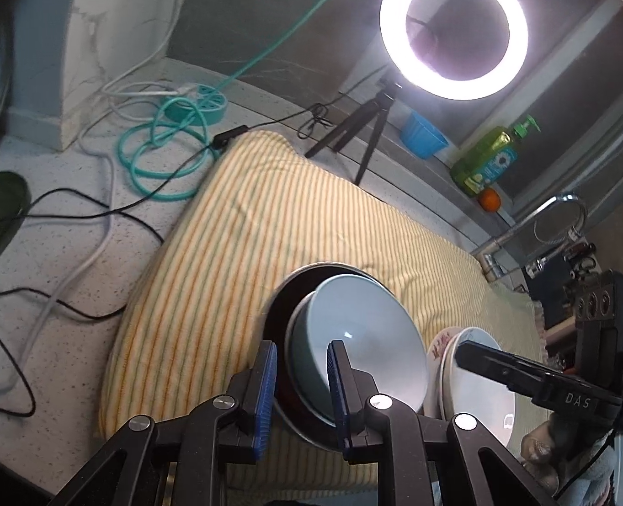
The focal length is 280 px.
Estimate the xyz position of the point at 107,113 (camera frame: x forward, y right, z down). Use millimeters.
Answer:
(316, -316, -229)

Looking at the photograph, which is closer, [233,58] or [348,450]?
[348,450]

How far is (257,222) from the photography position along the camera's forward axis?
303mm

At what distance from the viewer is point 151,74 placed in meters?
0.390

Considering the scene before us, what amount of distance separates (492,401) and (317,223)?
1.139 feet

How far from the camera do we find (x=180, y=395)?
0.174 meters

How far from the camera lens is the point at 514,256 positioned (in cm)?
75.4

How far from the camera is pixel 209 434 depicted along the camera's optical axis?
0.191ft

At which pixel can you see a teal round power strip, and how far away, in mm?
(207, 103), 403 mm

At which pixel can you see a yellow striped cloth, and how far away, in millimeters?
[307,228], 337 millimeters

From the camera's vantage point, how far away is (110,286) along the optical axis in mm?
213

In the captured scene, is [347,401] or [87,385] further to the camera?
[87,385]

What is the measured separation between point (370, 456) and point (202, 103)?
485mm

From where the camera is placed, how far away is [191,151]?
0.362 meters

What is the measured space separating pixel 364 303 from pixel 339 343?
71mm

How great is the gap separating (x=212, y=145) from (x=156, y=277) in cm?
23.6

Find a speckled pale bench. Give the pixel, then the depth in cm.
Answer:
(61, 265), 19.1 cm

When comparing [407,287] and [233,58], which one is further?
[233,58]

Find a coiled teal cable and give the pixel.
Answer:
(161, 151)

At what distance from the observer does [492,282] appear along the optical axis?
546 mm

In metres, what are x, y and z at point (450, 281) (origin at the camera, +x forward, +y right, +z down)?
(0.450, 0.246, 0.046)

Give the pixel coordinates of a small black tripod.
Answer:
(353,128)
